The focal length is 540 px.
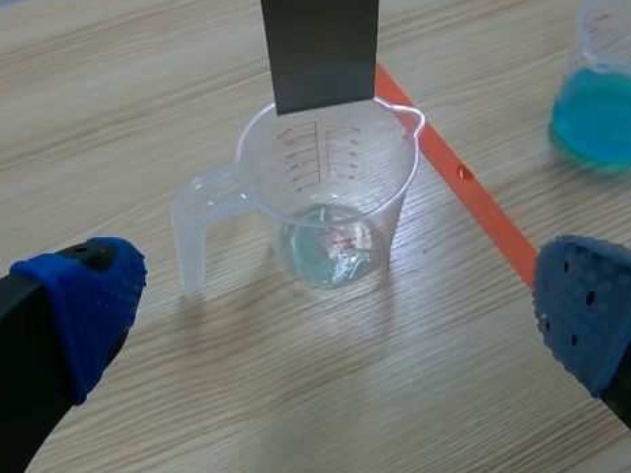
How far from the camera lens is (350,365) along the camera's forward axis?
0.300 metres

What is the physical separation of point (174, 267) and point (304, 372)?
0.357 feet

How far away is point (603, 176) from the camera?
0.368m

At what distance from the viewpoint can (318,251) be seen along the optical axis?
29.6 centimetres

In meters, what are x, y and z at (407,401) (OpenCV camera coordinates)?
(0.049, 0.089, 0.288)

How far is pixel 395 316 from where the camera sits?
12.43 inches

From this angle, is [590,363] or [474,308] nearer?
[590,363]

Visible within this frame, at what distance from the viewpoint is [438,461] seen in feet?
0.888

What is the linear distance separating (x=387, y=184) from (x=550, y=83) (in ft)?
0.636

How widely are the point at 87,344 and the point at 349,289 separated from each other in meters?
0.240

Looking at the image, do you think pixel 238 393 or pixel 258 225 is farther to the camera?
pixel 258 225

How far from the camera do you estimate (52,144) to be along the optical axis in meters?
0.403

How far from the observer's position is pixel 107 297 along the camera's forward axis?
98 mm

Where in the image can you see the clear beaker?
(327, 191)

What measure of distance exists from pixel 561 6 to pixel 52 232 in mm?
461

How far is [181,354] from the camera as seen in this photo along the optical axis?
12.07 inches

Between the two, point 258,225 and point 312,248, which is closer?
point 312,248

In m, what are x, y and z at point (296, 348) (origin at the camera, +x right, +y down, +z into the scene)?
(-0.011, 0.065, 0.306)
